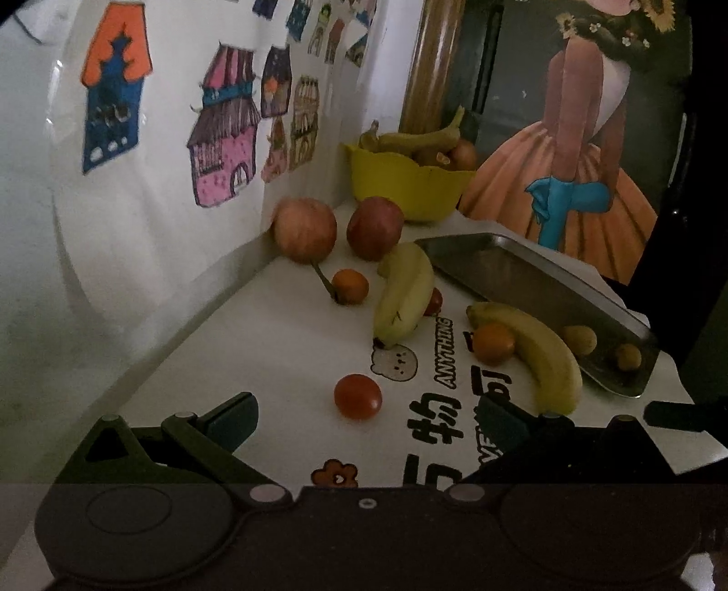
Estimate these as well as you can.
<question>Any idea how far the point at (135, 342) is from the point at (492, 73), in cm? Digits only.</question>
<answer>87.8</answer>
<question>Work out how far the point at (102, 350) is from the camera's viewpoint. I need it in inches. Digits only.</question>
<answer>5.3</answer>
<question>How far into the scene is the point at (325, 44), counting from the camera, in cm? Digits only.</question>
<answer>28.0</answer>
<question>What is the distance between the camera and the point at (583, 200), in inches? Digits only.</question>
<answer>28.9</answer>
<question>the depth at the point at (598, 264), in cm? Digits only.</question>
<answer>81.1</answer>
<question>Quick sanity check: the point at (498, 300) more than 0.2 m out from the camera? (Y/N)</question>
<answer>Y</answer>
